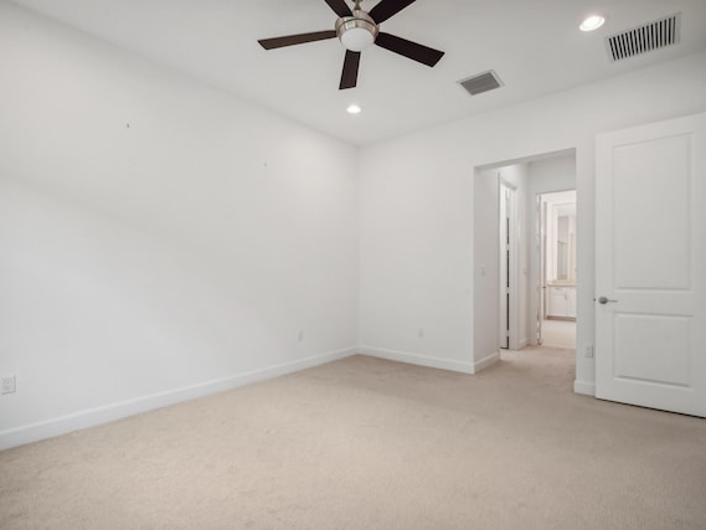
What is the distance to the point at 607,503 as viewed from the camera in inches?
74.8

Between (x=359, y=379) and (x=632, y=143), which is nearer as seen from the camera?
(x=632, y=143)

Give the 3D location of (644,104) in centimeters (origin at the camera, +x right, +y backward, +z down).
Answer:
(253, -331, -139)

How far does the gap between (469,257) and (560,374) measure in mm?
1625

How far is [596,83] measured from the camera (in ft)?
11.6

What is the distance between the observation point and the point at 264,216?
4168mm

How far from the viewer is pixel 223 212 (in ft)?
12.4

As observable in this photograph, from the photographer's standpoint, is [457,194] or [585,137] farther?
[457,194]

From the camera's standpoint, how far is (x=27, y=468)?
227cm

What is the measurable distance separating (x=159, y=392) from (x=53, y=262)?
1315 millimetres

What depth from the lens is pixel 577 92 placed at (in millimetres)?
3646

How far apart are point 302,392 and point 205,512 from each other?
1824mm

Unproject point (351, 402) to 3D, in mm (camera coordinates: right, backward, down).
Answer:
(-10, -3383, 1213)

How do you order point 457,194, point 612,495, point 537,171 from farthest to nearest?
point 537,171 > point 457,194 > point 612,495

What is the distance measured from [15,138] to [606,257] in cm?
465

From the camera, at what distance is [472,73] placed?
343cm

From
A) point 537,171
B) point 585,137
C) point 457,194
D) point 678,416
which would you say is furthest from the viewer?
point 537,171

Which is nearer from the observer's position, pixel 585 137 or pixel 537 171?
pixel 585 137

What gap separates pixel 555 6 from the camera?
8.38 feet

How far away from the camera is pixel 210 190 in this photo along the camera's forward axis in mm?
3678

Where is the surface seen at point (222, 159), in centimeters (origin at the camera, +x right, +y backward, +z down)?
(-128, -378, -104)

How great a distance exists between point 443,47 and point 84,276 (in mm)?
3261

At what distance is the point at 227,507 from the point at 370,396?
1.82 m
